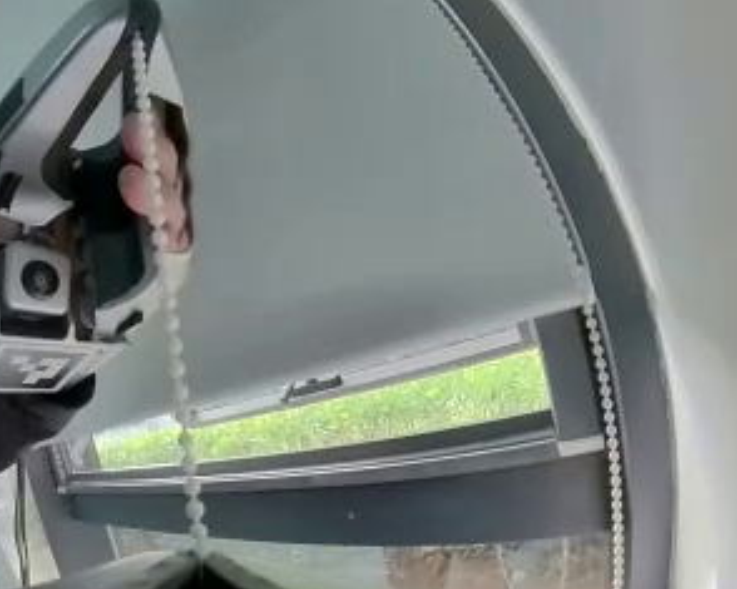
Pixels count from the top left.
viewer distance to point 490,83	0.295 m
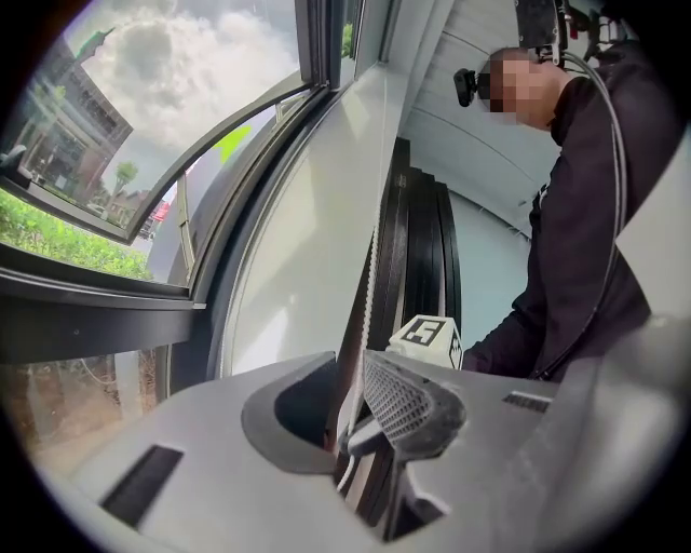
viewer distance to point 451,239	0.555 m
